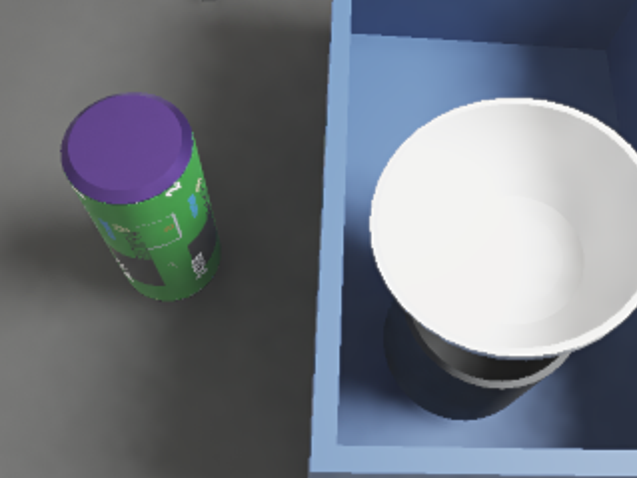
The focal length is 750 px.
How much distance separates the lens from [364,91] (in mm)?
480

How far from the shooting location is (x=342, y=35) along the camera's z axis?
11.56 inches

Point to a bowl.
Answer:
[518,229]

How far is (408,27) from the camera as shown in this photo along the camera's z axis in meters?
0.49

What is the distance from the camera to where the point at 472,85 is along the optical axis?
48.4cm

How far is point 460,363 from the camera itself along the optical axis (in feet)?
1.35

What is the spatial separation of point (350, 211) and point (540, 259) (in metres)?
0.14

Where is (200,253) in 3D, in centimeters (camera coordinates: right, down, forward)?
(-5.9, 0.6, 38.8)

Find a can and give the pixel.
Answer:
[144,193]

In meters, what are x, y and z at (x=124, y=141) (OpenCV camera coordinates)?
(-0.079, -0.041, 0.314)

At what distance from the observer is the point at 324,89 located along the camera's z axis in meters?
0.48

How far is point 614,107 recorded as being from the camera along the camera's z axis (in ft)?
1.57

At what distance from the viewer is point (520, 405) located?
407 mm
